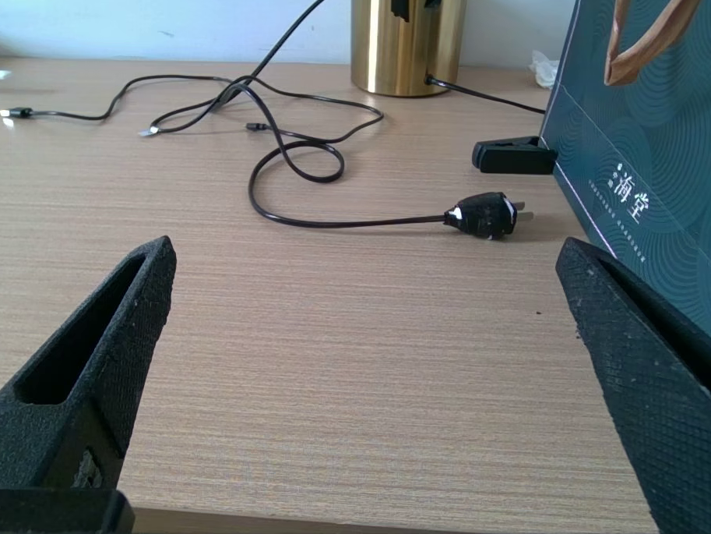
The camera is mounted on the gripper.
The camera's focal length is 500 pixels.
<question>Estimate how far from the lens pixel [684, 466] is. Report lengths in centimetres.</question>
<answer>7.9</answer>
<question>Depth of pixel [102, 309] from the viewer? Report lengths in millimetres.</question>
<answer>89</answer>
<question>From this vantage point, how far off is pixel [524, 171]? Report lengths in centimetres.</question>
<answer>39.4</answer>
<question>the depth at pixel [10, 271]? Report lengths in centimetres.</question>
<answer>28.5</answer>
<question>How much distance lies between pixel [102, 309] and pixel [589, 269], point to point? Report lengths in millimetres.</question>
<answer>98</answer>
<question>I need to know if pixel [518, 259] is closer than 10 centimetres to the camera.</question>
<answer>nope</answer>
